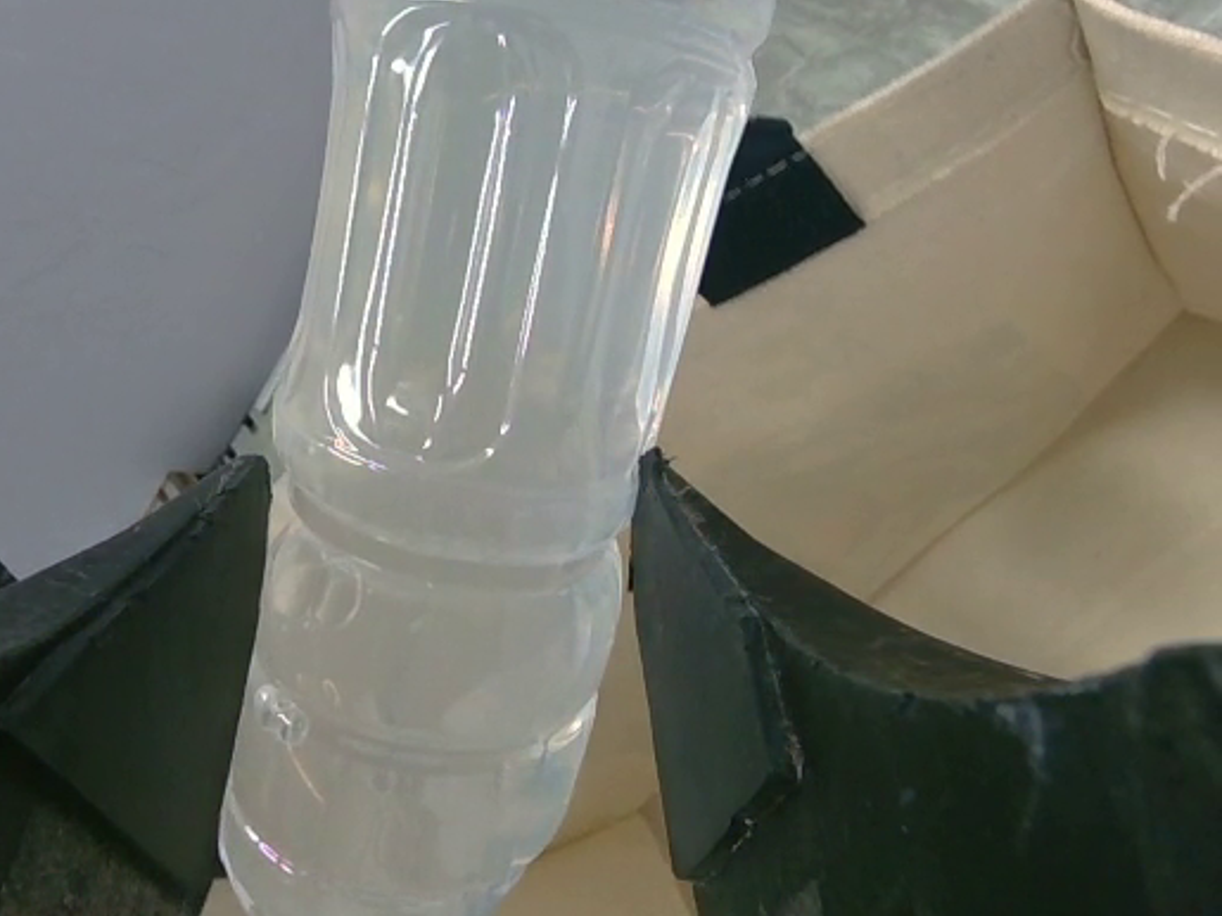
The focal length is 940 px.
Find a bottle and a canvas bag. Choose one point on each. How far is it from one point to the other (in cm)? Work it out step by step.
Bottle: pixel (549, 24), depth: about 12.0 cm
Canvas bag: pixel (962, 411), depth: about 29.0 cm
Difference across the image: about 15.3 cm
Depth difference = 29.0 - 12.0 = 17.0 cm
Straight-line distance = sqrt(difference across the image^2 + depth difference^2) = sqrt(15.3^2 + 17.0^2) = 22.9 cm
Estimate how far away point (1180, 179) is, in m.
0.16
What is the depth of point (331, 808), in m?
0.14
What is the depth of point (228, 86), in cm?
56.3
